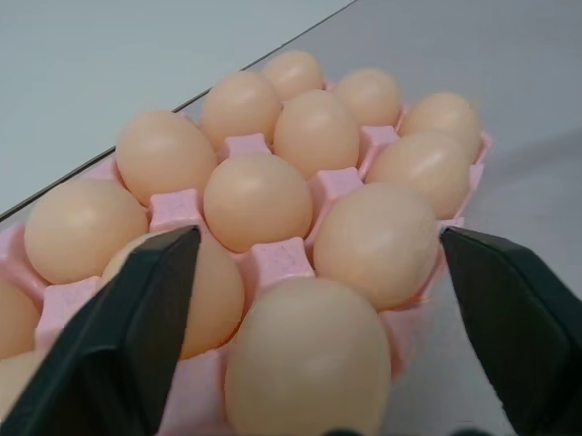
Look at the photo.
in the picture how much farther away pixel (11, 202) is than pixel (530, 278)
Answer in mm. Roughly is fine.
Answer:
Along the optical axis, pixel (11, 202) is offset behind pixel (530, 278) by 109 millimeters.
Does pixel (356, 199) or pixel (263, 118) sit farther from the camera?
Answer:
Looking at pixel (356, 199) and pixel (263, 118), the one further back is pixel (263, 118).
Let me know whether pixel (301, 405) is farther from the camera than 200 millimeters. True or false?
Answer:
false
